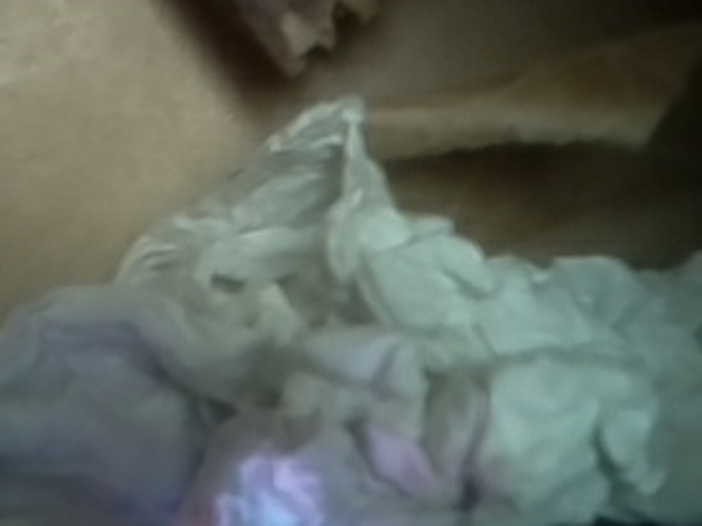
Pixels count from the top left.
the point at (31, 238) depth value (m): 0.073
depth of the point at (606, 88) (m): 0.068
distance camera to the point at (88, 146) (m): 0.075
range the point at (205, 123) to the point at (88, 146) (m): 0.011
distance camera to the point at (253, 57) (m): 0.077
3D distance between the point at (31, 238) and the point at (606, 88) (m): 0.049
the point at (478, 218) distance from lens (m): 0.079
